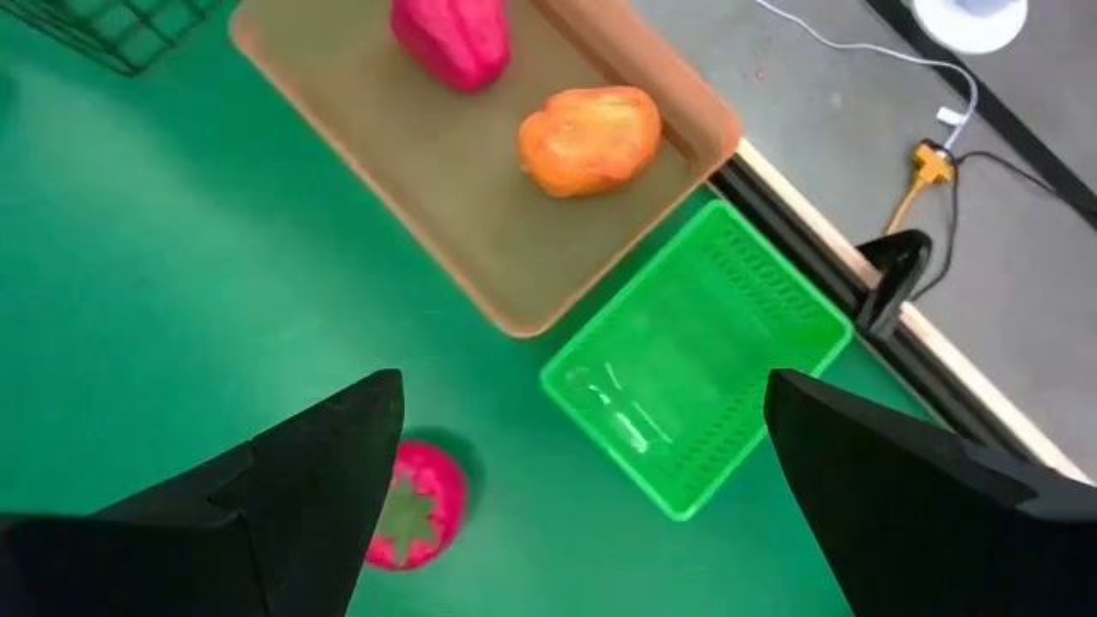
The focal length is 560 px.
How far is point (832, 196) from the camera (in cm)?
128.6
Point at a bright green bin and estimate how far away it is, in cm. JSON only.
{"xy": [717, 317], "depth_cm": 37.1}
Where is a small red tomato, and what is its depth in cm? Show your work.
Location: (420, 521)
Edges: (405, 569), (440, 451)
Span in pixels = √((440 - 405)² + (569 - 451)²) = 123 px
True span ≈ 6.2 cm
Depth = focal length × true span / span in pixels = 560 × 6.2 / 123 = 28.2 cm
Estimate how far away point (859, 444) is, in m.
0.084
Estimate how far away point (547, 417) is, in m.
0.358
